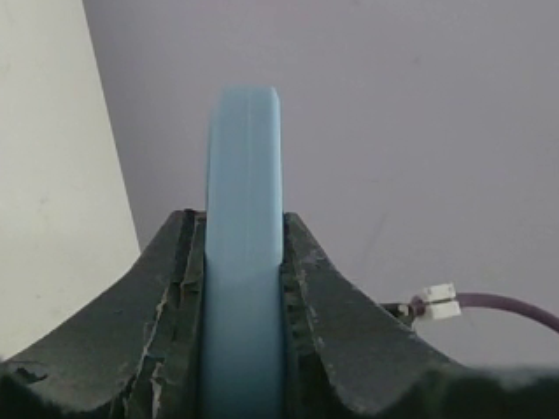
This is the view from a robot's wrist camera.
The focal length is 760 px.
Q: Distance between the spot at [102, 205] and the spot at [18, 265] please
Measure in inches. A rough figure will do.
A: approx. 7 in
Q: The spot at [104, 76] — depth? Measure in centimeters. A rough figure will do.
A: approx. 86 cm
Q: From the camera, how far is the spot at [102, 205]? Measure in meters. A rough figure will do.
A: approx. 0.75 m
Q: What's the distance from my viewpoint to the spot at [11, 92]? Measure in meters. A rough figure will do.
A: approx. 0.63 m
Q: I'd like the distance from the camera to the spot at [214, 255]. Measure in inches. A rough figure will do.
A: approx. 5 in
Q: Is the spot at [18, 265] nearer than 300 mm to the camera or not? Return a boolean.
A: false
